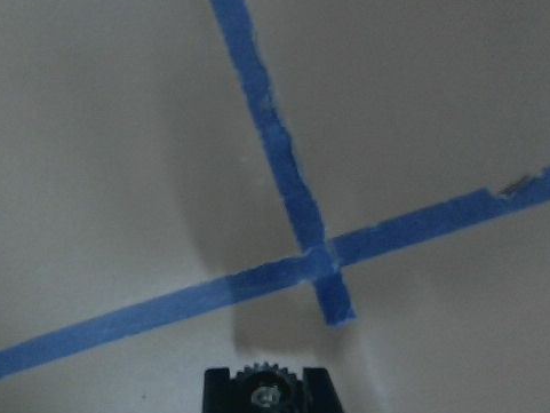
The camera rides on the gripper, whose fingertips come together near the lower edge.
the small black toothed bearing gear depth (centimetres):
15
